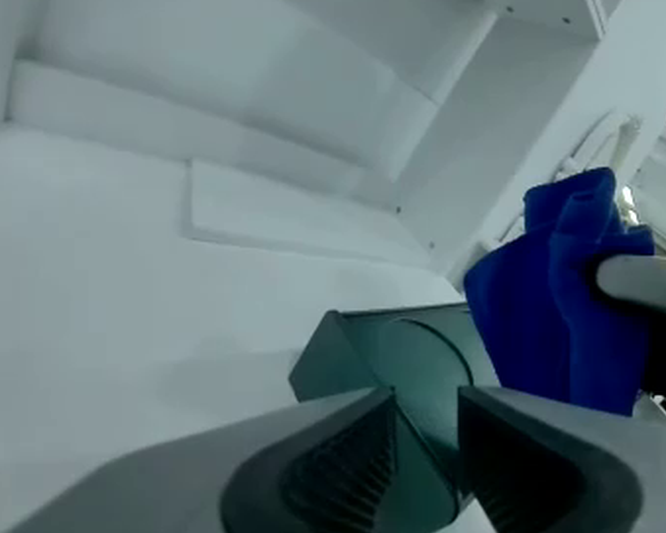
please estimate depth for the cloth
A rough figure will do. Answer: ~12 cm.
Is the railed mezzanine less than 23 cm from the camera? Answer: Not visible.
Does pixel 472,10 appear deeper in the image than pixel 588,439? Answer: Yes.
